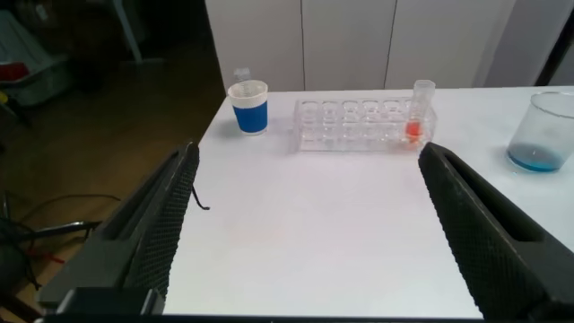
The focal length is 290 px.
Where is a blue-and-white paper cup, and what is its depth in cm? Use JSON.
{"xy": [247, 91], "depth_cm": 57.9}
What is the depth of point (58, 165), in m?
1.88
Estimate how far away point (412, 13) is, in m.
1.18
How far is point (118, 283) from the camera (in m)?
0.06
